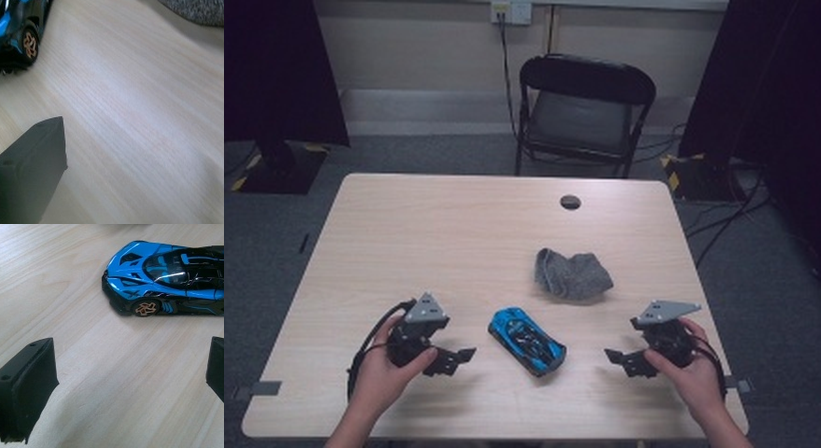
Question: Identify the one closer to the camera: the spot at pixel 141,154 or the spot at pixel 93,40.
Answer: spot at pixel 141,154

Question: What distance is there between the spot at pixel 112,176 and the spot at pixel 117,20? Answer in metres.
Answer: 0.119

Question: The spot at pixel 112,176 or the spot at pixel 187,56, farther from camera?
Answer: spot at pixel 187,56

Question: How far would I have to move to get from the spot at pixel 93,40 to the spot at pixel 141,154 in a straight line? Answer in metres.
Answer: 0.093

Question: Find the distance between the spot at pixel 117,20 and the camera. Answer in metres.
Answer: 0.179

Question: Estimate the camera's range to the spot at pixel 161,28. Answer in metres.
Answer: 0.170

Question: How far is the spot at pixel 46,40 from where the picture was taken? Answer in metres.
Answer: 0.177

